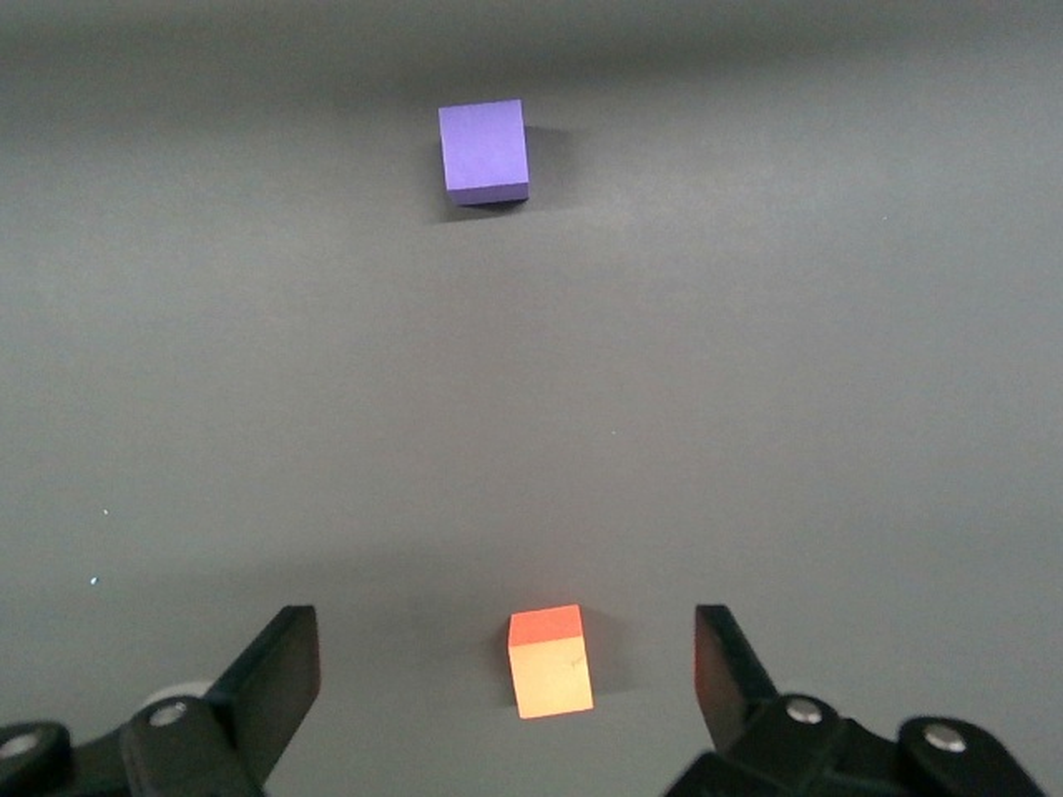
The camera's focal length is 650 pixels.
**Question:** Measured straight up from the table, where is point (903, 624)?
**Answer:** Approx. 0 mm

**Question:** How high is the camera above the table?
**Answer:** Approx. 545 mm

